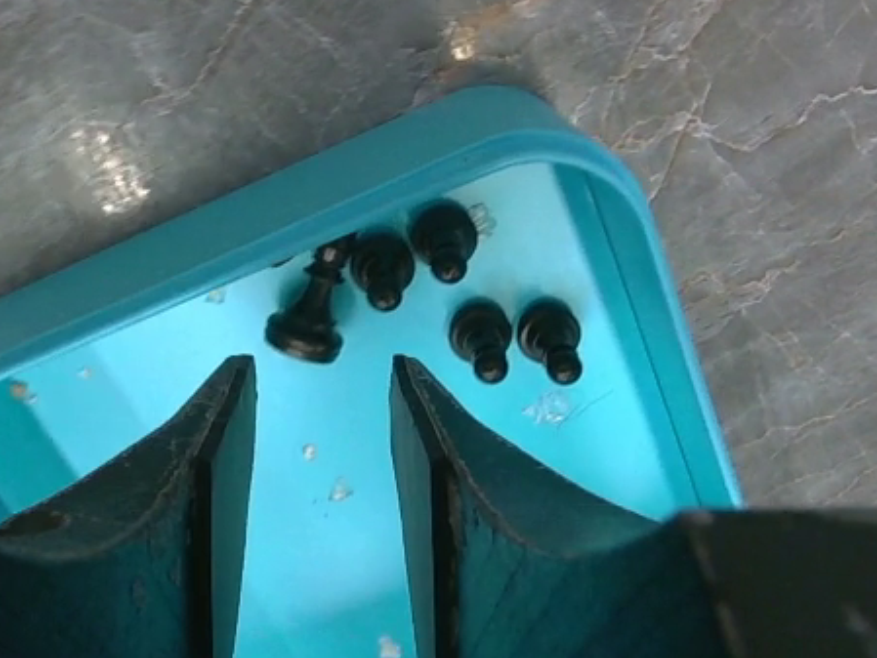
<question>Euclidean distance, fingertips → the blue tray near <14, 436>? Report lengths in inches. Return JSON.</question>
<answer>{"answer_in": 4.3}</answer>
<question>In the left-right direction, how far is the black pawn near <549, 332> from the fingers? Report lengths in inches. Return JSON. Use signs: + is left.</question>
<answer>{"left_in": -2.2}</answer>
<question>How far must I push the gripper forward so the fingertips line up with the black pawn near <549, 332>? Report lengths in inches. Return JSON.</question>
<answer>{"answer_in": 1.0}</answer>
